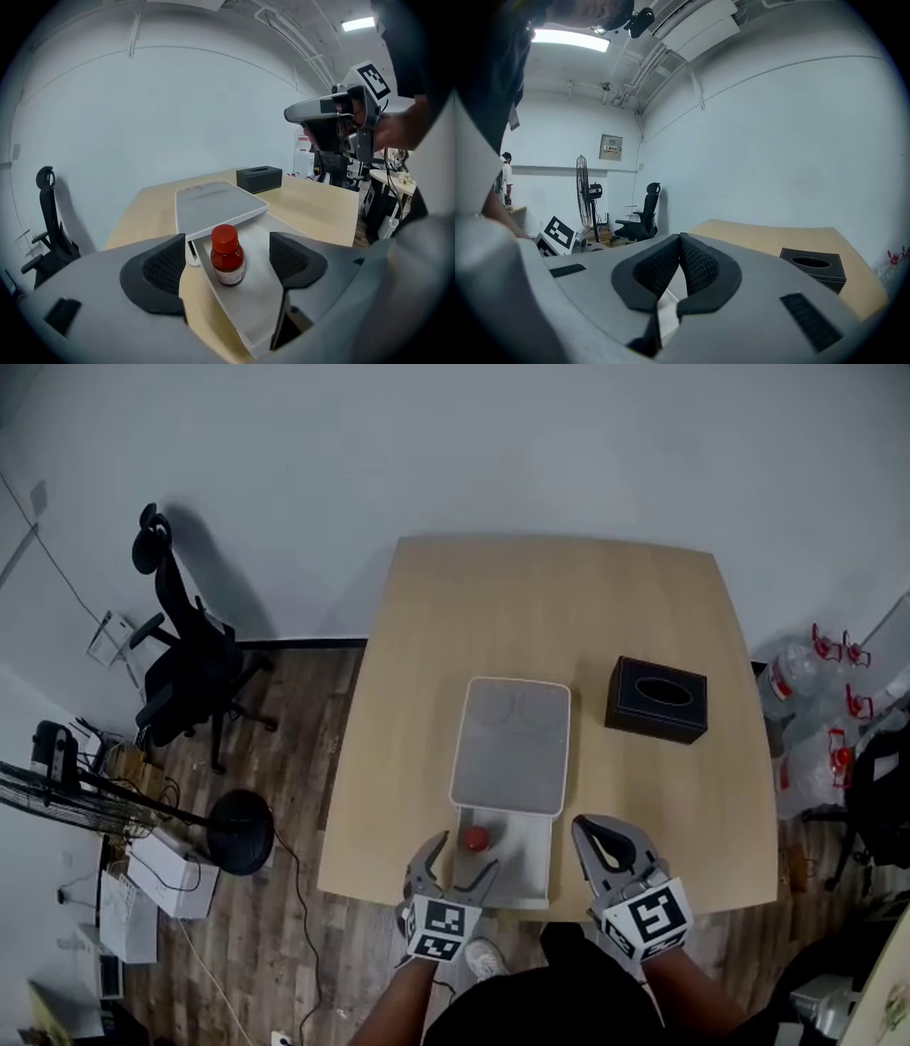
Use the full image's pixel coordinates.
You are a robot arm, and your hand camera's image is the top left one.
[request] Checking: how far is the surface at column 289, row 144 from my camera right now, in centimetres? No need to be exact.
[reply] 163cm
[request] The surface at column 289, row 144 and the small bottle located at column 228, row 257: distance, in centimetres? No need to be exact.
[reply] 198cm
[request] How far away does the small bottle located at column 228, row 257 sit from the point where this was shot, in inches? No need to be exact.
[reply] 4in
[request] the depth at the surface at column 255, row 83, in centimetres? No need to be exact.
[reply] 106cm
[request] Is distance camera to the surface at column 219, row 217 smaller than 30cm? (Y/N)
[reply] Y
